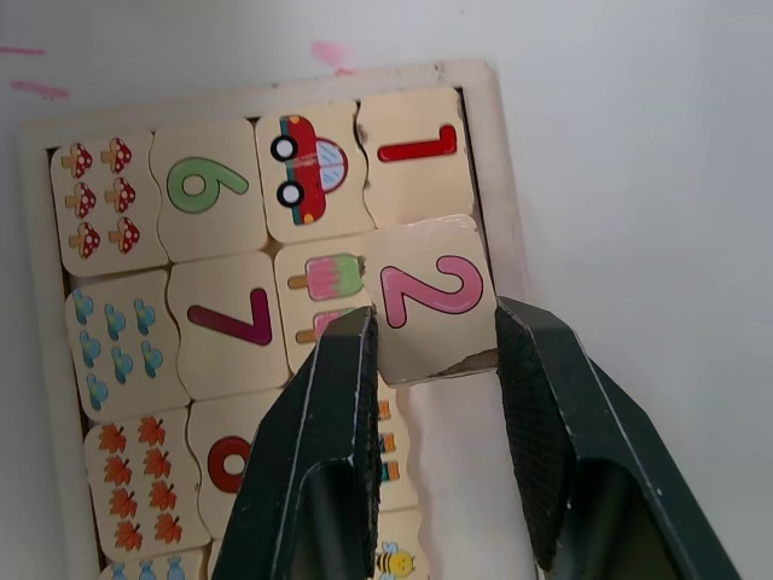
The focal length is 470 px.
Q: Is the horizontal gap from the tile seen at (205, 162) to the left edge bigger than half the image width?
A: no
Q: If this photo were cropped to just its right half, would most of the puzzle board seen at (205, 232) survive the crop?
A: no
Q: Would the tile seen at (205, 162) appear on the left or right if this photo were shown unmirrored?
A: left
